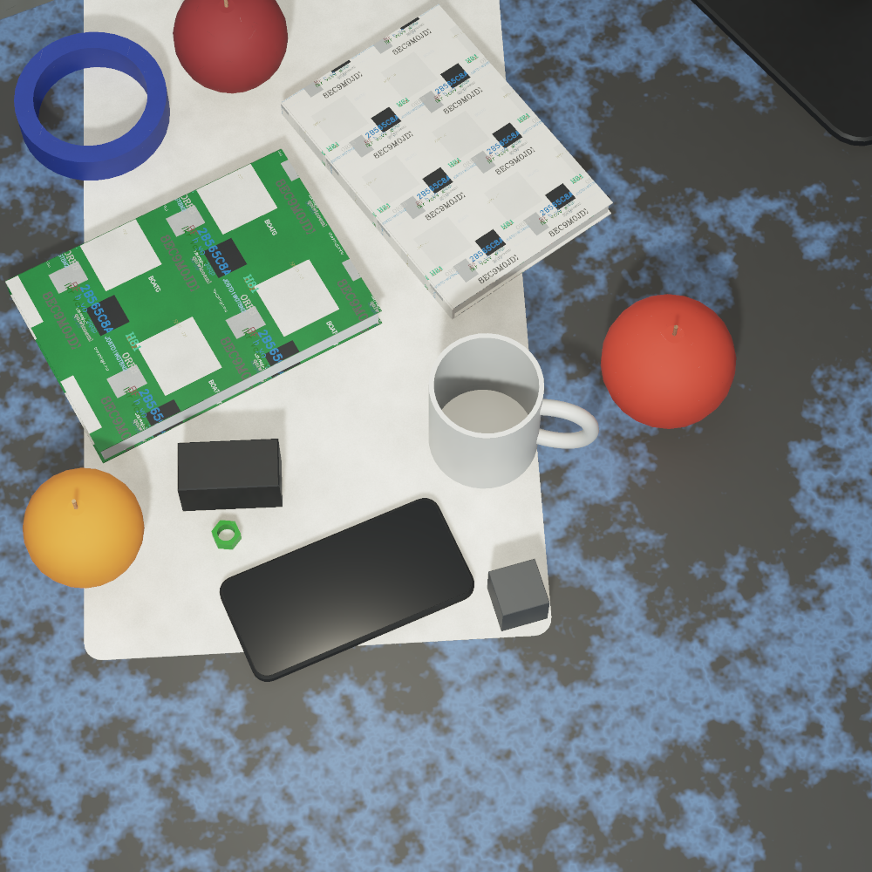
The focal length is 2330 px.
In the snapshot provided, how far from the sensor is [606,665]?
1417 millimetres

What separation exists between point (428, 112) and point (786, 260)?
0.844 feet

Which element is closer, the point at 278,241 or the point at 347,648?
the point at 347,648

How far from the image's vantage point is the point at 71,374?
57.94 inches

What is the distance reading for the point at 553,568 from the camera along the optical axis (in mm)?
1441

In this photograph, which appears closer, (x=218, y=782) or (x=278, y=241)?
(x=218, y=782)

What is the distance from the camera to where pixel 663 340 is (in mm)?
1419

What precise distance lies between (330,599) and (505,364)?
18.1 centimetres

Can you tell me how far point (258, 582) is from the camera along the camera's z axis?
56.21 inches

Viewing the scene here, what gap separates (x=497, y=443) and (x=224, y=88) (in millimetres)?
328

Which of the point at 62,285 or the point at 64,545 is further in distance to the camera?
the point at 62,285

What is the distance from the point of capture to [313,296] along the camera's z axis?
4.904 feet

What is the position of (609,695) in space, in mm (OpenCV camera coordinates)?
(105, 157, 1409)

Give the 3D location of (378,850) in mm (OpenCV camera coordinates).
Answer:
(-34, 244, 1370)

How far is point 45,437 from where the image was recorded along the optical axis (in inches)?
58.07

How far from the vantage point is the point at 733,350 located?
1441mm

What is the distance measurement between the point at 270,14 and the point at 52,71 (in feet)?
0.513
